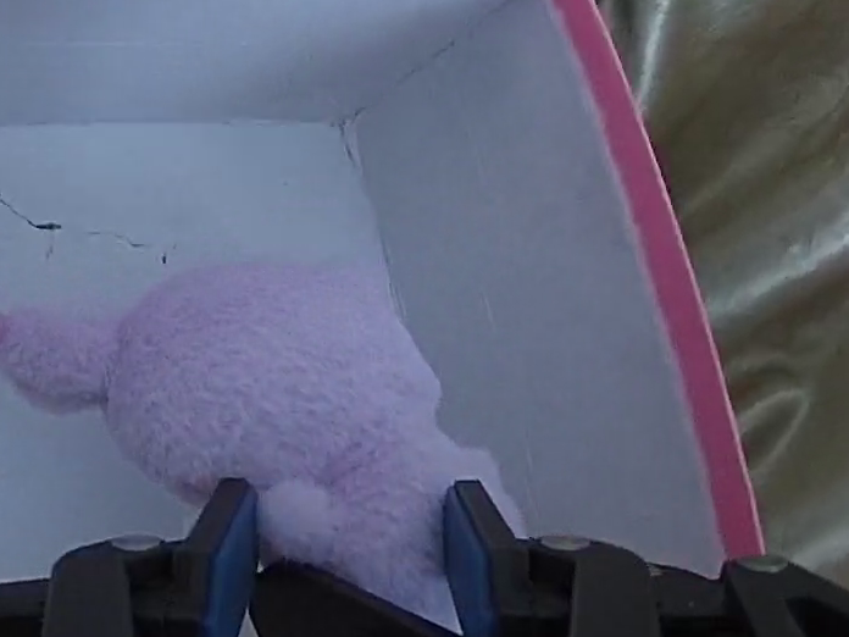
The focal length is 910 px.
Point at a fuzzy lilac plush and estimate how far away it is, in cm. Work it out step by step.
Position in the image: (288, 381)
Edge pixels: (195, 503), (347, 269)
Size in pixels = sqrt((347 - 195)**2 + (503 - 269)**2) = 279 px
True size ~ 4.7 cm
Depth = focal length * true size / size in pixels = 910 * 4.7 / 279 = 15.3 cm
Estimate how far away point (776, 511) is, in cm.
59.6
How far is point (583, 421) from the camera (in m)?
0.25
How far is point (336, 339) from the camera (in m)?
0.15
